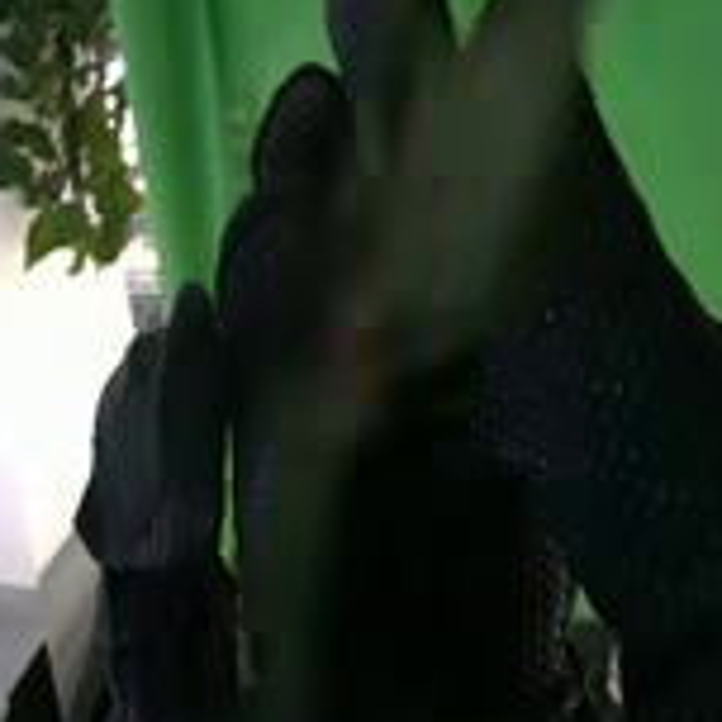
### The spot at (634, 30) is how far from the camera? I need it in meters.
1.02 m.

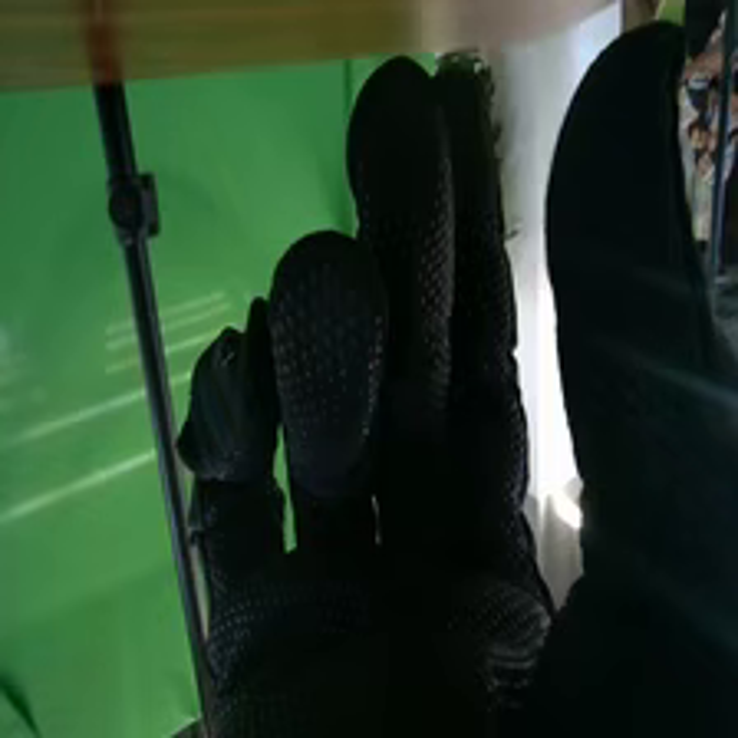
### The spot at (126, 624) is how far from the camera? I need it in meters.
1.11 m.

